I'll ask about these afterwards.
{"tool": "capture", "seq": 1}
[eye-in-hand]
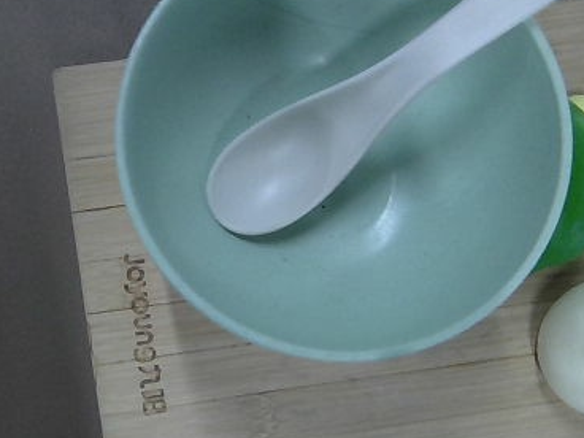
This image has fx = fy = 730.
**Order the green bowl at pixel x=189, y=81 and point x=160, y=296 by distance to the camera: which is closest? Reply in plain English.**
The green bowl at pixel x=189, y=81, by the look of it.

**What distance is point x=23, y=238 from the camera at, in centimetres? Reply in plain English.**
Depth: 31.9 cm.

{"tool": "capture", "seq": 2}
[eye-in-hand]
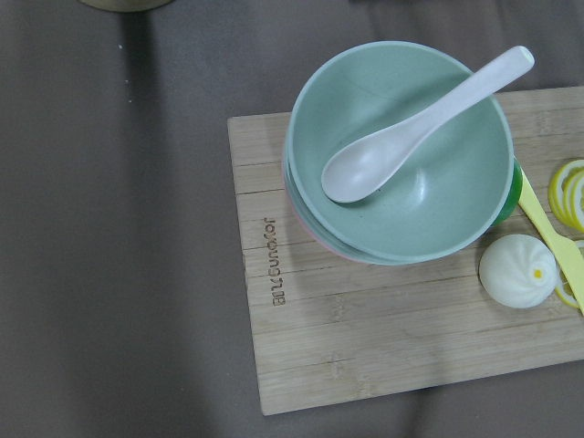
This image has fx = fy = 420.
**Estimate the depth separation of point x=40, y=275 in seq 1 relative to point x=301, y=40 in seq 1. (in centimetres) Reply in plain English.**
It's 4.8 cm farther away.

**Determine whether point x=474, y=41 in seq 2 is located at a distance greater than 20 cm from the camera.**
Yes.

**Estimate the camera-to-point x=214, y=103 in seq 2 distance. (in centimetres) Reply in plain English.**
It's 35.4 cm away.

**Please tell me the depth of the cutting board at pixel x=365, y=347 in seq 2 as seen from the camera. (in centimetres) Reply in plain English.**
34.3 cm, roughly.

